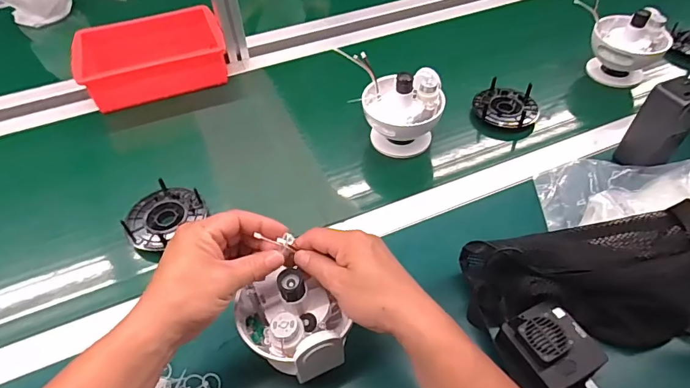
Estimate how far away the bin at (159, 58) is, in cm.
79.3
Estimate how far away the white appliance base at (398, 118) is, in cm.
64.5
